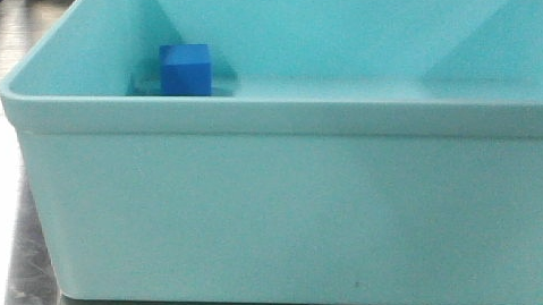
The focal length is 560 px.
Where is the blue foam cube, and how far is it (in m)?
(186, 69), 0.378 m
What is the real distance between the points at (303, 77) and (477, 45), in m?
0.13
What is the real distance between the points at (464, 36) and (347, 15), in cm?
9.1
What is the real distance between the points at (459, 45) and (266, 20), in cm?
14.8
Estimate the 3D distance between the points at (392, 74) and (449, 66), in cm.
4.4
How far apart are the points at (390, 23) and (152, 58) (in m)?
0.18
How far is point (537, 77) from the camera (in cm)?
41.1
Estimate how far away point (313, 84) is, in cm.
42.8
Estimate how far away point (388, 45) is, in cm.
42.3
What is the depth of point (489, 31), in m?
0.42
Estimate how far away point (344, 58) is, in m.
0.43
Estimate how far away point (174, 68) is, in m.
0.38
